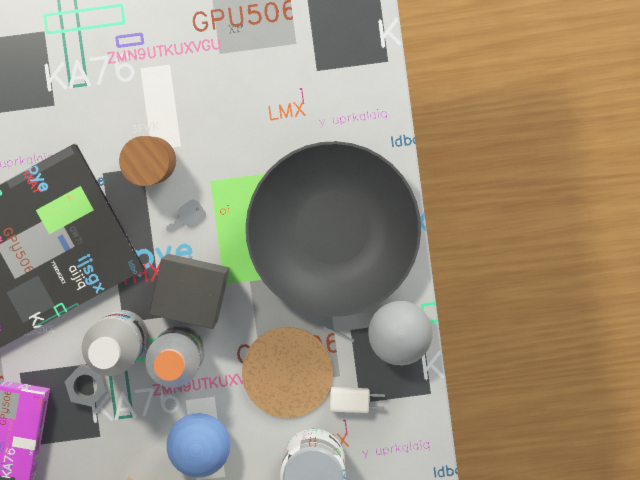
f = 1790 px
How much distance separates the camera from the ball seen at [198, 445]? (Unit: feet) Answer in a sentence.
The distance from the camera to the ball seen at [198, 445] comes out to 6.0 feet.
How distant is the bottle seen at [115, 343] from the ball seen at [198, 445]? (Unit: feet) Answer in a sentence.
The ball seen at [198, 445] and the bottle seen at [115, 343] sit about 0.5 feet from each other.
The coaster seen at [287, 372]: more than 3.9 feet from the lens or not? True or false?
True
